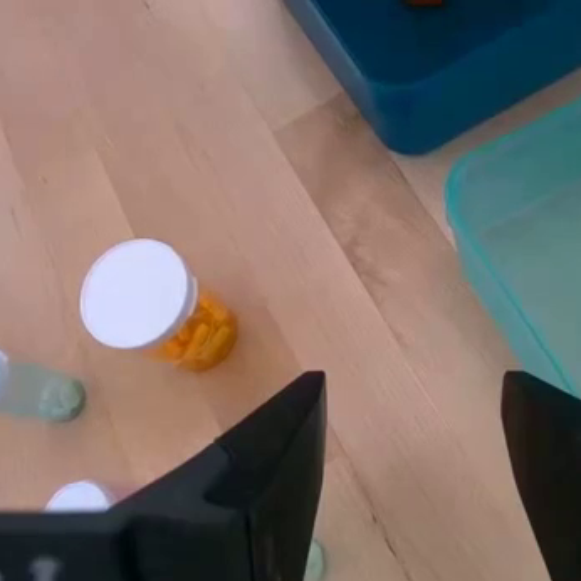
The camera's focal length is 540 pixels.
- Is the width of the white cap at (x=138, y=291) too great for fingers that open to 1.9cm? Write 1 for yes and 0 for no.
= 1
- Which direction must the white cap at (x=138, y=291) be moved, horizontally, to be centred in the photograph?
= right
